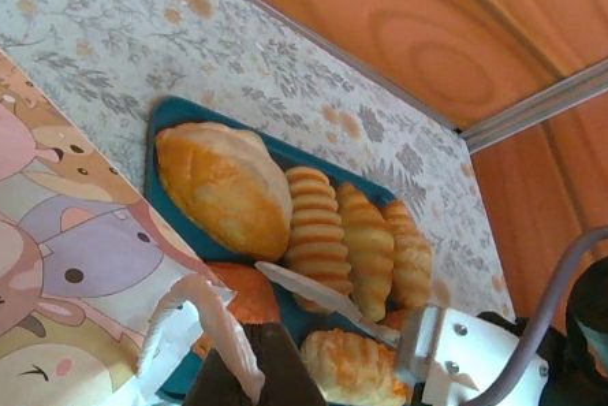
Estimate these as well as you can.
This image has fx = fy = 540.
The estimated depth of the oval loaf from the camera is 434 mm.
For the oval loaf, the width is 89 mm.
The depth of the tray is 492 mm.
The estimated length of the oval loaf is 145 mm.
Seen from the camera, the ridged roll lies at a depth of 506 mm.
